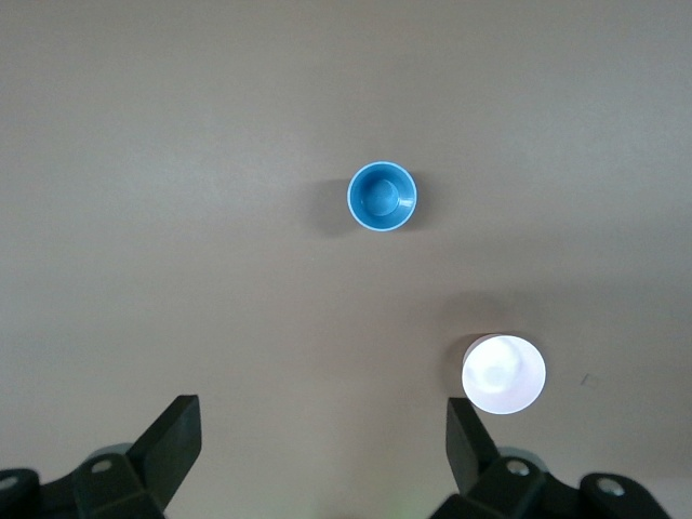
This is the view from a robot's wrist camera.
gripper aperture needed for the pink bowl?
11.9 centimetres
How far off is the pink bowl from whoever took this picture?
62.9 centimetres
